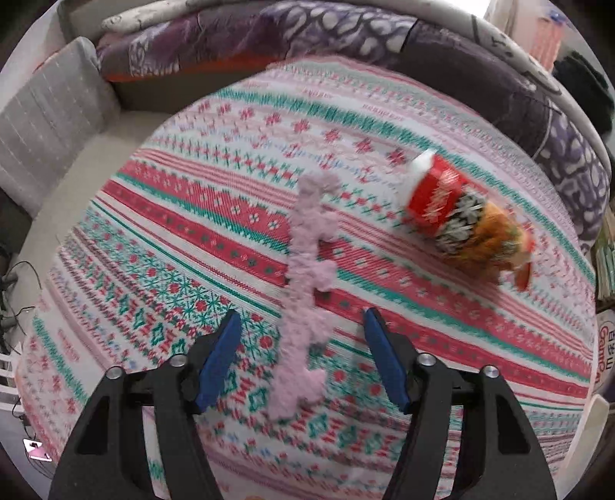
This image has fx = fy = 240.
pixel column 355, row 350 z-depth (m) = 0.117
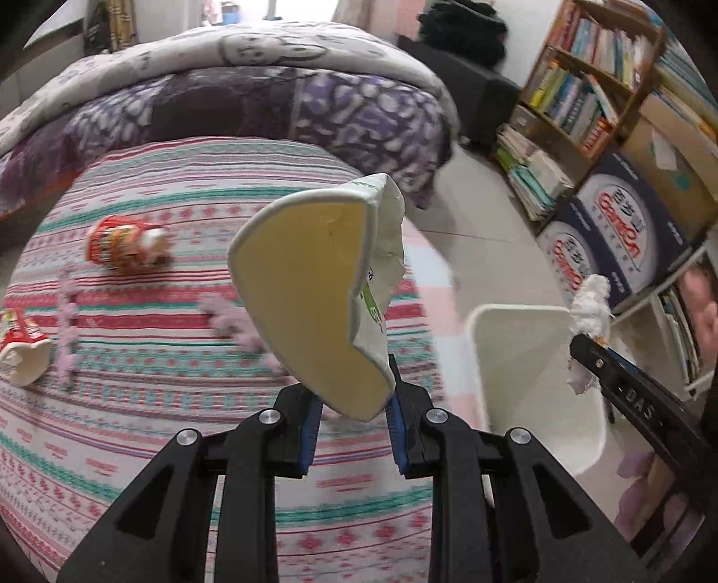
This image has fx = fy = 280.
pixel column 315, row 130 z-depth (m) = 0.390
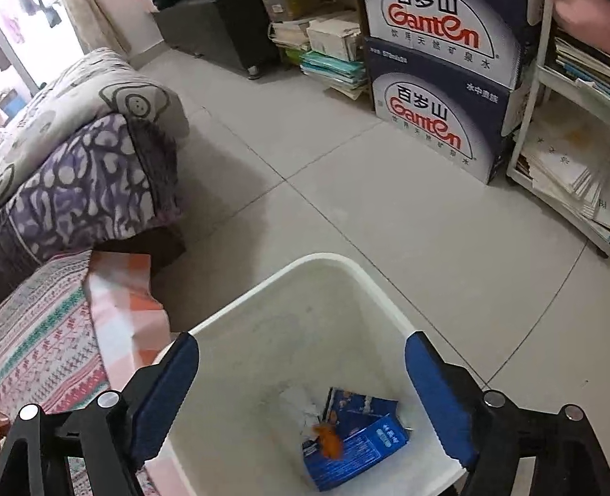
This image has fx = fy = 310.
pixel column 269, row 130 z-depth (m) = 0.838
